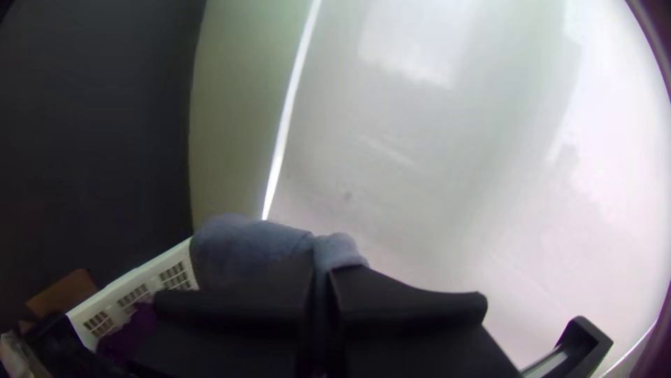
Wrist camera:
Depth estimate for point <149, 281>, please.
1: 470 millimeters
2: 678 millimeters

1

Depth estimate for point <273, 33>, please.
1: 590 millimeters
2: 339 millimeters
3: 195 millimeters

1

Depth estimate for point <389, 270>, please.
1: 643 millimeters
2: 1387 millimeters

1

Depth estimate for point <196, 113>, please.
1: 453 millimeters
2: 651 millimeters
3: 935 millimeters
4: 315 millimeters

3

